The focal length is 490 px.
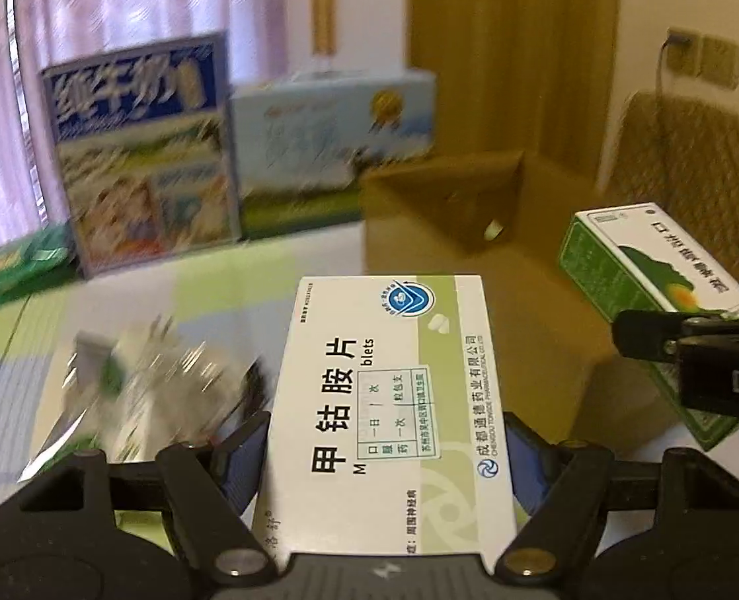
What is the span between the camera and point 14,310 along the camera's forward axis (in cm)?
51.6

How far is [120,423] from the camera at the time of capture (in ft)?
1.127

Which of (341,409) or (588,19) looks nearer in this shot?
(341,409)

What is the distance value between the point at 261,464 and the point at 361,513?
0.102ft

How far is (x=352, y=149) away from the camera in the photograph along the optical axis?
2.068 ft

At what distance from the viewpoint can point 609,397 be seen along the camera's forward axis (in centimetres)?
27.0

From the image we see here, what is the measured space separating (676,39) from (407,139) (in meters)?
0.599

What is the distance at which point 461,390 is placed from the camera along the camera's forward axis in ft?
0.478

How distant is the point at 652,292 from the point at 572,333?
331 mm

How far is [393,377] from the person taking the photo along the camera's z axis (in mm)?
151

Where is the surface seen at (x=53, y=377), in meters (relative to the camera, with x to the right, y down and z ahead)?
(-0.324, 0.079, 0.426)

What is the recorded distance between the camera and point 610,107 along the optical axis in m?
0.942

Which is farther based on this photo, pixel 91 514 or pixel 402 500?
pixel 402 500

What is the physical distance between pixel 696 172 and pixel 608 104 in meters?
0.302

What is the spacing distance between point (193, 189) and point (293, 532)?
54.5cm

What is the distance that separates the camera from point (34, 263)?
0.529 meters

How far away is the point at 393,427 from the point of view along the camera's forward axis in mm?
138

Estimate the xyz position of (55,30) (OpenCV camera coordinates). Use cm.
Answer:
(-92.7, -78.4, 106.5)

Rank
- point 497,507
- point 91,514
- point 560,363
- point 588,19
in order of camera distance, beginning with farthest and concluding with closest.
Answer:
point 588,19, point 560,363, point 497,507, point 91,514

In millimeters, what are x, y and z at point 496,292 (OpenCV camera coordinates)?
(82, -5, 313)

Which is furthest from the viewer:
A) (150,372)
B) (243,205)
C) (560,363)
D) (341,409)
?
(243,205)

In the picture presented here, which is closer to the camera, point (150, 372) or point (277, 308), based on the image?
point (150, 372)

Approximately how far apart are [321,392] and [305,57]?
123.4 cm
